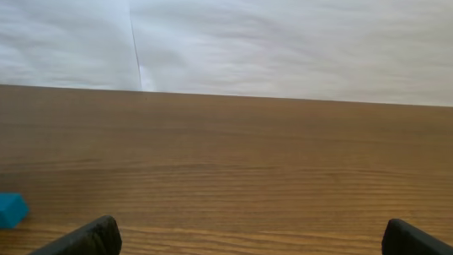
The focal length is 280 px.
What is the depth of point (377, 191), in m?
0.39
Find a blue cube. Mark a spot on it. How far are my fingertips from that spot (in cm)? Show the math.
Where the fingertips would meet: at (250, 233), depth ≈ 9.9 cm
Blue cube: at (5, 209), depth ≈ 28.9 cm
Ahead = object depth − fingertip depth = 28.9 − 9.9 = 19.0 cm
Right of the fingertips ≈ -25.8 cm
Down from the fingertips ≈ 3.5 cm
Total distance = √(ahead² + right² + down²) = √(19.0² + (-25.8)² + 3.5²) = 32.2 cm
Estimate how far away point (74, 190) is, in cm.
35.5
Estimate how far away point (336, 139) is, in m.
0.50
